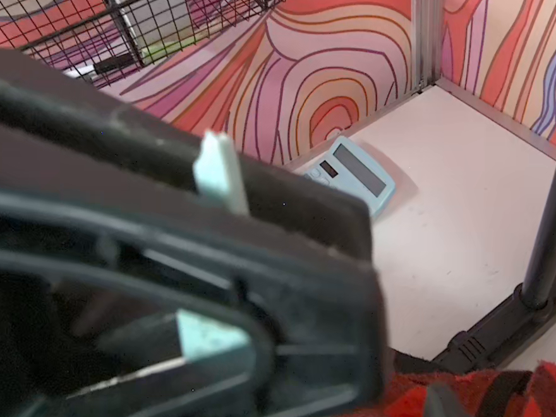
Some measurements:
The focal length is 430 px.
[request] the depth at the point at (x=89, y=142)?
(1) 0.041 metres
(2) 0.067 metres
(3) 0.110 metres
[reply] (2) 0.067 metres
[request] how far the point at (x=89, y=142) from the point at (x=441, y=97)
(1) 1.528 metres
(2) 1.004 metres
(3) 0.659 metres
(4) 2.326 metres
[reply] (3) 0.659 metres
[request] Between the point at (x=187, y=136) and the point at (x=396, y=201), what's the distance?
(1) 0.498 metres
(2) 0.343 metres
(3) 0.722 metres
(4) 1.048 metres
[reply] (1) 0.498 metres
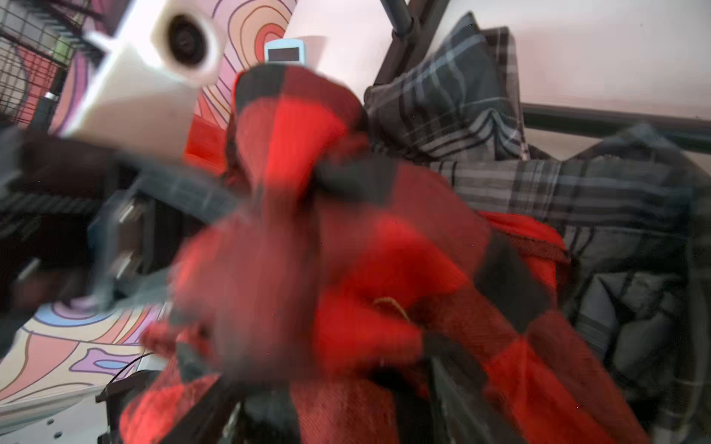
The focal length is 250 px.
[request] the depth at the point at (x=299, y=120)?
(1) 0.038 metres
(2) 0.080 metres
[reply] (2) 0.080 metres
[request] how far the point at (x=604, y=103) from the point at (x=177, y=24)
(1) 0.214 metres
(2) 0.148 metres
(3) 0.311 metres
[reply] (3) 0.311 metres
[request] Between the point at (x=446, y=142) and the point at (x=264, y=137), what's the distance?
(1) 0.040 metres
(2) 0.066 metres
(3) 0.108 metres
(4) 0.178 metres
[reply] (3) 0.108 metres
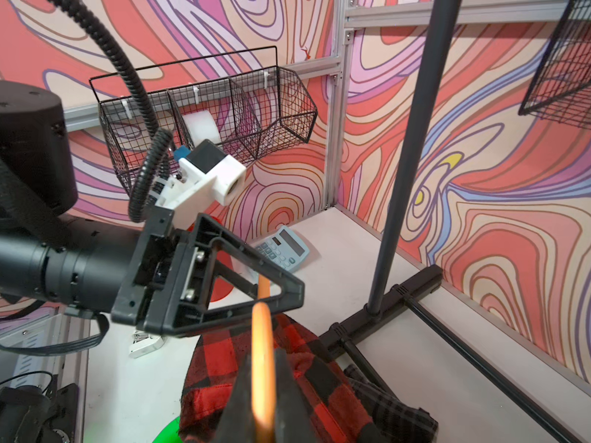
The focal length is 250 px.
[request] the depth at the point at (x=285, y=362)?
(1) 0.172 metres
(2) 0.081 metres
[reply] (2) 0.081 metres
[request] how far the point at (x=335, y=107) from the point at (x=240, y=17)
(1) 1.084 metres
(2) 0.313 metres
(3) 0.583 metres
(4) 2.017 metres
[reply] (2) 0.313 metres
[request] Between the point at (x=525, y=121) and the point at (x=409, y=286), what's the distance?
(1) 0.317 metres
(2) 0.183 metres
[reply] (1) 0.317 metres
